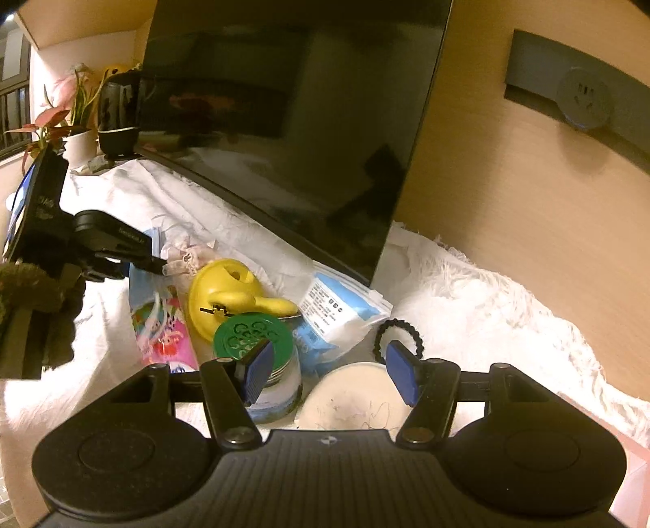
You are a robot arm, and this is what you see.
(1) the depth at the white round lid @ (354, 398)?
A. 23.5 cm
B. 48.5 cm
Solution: A.
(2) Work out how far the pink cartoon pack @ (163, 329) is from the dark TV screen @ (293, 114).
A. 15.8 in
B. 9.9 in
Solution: B.
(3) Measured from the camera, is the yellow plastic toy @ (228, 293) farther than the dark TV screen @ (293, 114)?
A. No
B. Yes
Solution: A.
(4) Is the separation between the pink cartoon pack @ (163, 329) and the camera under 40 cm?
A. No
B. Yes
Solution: B.
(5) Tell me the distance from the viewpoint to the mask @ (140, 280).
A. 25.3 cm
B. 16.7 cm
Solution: A.
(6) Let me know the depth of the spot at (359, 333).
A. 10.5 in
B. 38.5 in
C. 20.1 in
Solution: A.
